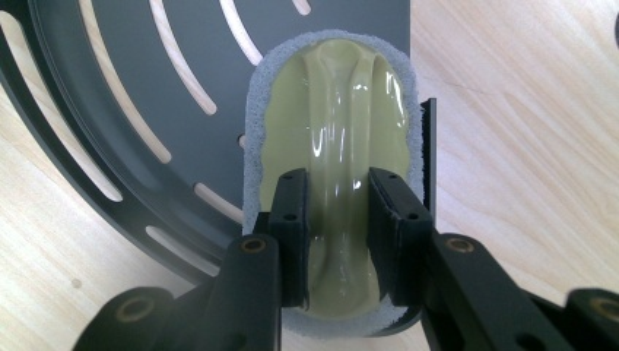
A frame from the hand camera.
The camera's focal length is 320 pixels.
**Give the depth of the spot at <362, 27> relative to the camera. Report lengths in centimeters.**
approximately 18.7 cm

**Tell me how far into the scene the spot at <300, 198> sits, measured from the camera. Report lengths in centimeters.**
approximately 8.5 cm

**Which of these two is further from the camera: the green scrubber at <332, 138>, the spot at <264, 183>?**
the spot at <264, 183>

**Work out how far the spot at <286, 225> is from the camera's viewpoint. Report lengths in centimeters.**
approximately 7.5 cm

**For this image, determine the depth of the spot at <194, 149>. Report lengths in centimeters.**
approximately 19.1 cm

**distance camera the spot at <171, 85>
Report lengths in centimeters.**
approximately 18.8 cm

